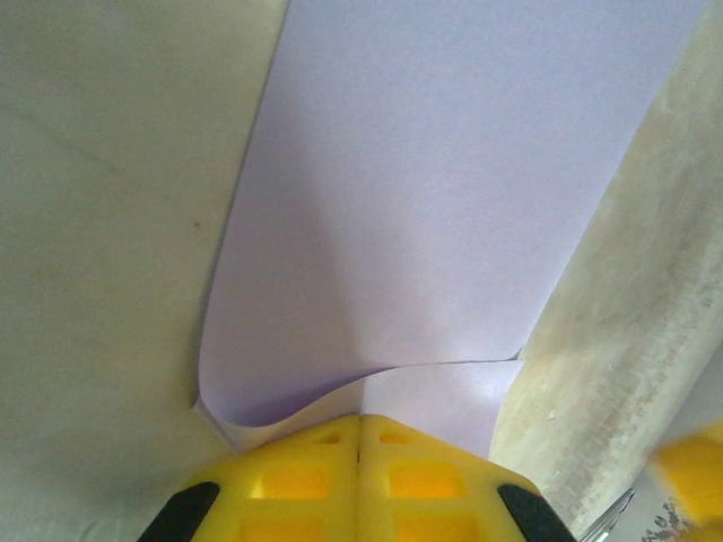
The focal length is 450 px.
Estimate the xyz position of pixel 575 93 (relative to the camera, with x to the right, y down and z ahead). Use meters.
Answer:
(0.046, -0.038, 0.092)

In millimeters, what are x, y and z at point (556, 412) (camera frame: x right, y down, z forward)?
(86, 59, 188)

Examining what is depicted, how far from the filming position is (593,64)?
9.1 cm

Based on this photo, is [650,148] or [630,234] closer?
[650,148]

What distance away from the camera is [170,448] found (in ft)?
0.211

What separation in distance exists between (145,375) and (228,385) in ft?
0.042

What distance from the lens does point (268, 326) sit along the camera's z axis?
0.066 metres

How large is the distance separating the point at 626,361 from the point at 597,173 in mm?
161

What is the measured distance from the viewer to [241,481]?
0.209ft

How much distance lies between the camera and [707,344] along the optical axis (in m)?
0.434

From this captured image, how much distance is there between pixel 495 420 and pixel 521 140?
0.092 metres

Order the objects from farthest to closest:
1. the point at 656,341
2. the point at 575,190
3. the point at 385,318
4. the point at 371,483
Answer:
the point at 656,341
the point at 575,190
the point at 385,318
the point at 371,483

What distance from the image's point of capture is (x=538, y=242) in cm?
11.0

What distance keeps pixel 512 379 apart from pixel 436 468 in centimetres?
7.6

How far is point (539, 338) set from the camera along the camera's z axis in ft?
0.456

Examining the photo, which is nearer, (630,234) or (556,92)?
(556,92)

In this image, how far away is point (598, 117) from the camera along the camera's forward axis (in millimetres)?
102

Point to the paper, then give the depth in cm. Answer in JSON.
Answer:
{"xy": [452, 203], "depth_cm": 8.1}
